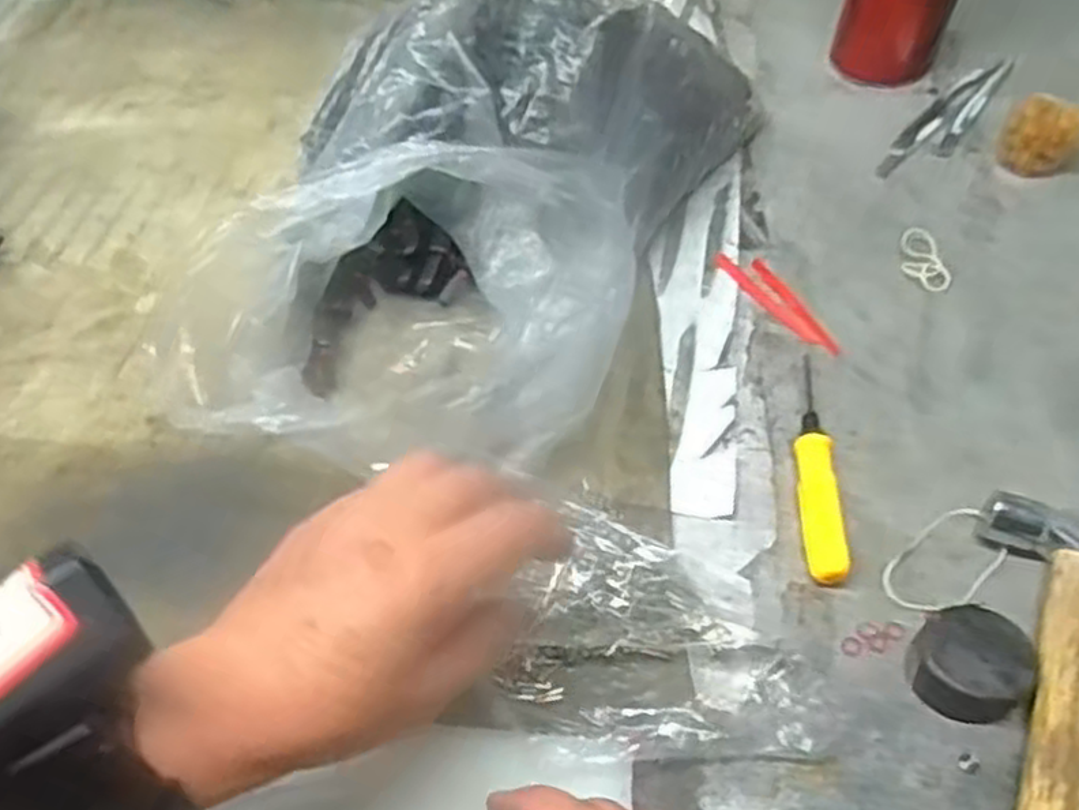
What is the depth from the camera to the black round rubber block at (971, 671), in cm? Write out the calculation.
Edge pixels: (906, 664), (1036, 664)
Real size parallel to the image plane ~ 4.8 cm
Size in the image = 1036 - 906 = 130 px
Focal length ~ 930 px
Depth = focal length * real size / size in the image = 930 * 4.8 / 130 = 34.3 cm
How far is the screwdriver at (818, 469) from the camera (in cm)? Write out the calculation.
Edge pixels: (803, 357), (838, 586)
Real size parallel to the image plane ~ 10.1 cm
Size in the image = sqrt((838 - 803)**2 + (586 - 357)**2) = 232 px
Depth = focal length * real size / size in the image = 930 * 10.1 / 232 = 40.5 cm
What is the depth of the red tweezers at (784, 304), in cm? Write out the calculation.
Edge pixels: (727, 255), (827, 353)
Real size parallel to the image plane ~ 7.0 cm
Size in the image = sqrt((827 - 727)**2 + (353 - 255)**2) = 140 px
Depth = focal length * real size / size in the image = 930 * 7.0 / 140 = 46.5 cm
